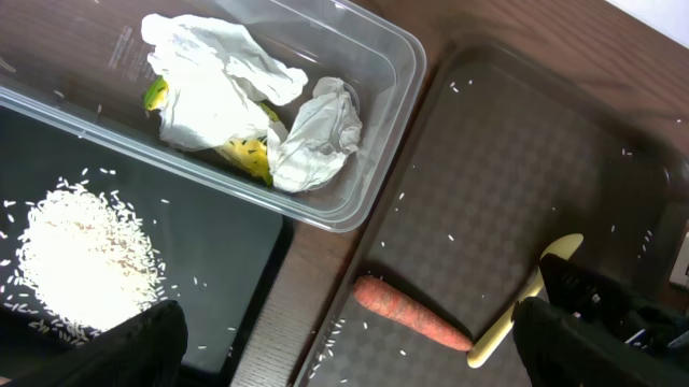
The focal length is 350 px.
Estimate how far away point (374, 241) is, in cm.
31.5
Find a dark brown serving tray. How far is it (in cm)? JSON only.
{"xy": [528, 168], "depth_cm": 33.5}
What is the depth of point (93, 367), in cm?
6.3
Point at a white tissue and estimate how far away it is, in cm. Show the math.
Pixel: (307, 157)
Endpoints: (274, 183), (350, 103)
Apparent span = √((350 − 274)² + (183 − 103)²) = 110 px
Physical span ≈ 8.9 cm
Distance = focal length × physical span ÷ apparent span = 350 × 8.9 ÷ 110 = 28.3 cm
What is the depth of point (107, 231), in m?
0.28
